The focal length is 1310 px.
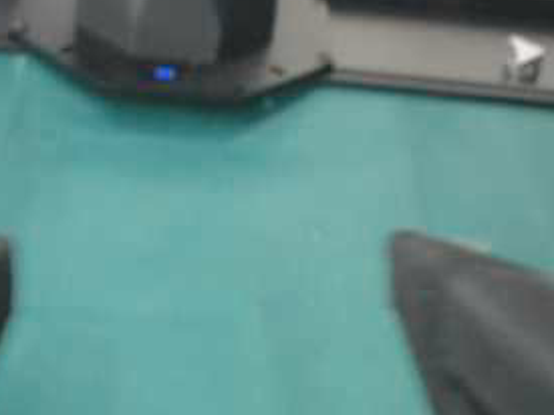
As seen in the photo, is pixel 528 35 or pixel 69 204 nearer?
pixel 69 204

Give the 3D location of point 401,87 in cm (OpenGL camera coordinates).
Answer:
(7.3, 7.0, -77.2)

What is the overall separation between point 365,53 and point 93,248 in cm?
25.1

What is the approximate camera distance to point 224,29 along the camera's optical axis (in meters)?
0.740

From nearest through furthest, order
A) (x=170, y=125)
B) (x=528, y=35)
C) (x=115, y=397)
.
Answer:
1. (x=115, y=397)
2. (x=170, y=125)
3. (x=528, y=35)

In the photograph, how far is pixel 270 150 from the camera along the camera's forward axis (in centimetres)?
71.8

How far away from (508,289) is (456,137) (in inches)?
24.92

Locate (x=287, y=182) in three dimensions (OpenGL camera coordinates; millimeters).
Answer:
(5, 13, -696)

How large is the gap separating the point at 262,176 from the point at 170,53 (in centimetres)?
9.8

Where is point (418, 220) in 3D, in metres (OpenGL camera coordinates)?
(0.073, -0.007, -0.684)

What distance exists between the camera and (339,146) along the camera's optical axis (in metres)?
0.727

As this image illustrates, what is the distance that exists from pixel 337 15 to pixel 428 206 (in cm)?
19.2

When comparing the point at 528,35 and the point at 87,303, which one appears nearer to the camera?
the point at 87,303

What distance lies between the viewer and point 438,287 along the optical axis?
13.5 centimetres

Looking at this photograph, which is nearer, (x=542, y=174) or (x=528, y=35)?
(x=542, y=174)

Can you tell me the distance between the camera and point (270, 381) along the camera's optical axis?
0.569 metres

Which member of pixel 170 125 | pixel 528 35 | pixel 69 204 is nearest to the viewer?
pixel 69 204

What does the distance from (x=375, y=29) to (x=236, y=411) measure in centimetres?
35.1

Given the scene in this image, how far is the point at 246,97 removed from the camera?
72.8 centimetres

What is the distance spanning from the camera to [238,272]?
62.9 cm

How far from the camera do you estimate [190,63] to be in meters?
0.742

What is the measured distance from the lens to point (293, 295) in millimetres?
621

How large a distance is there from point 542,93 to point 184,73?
0.712 feet
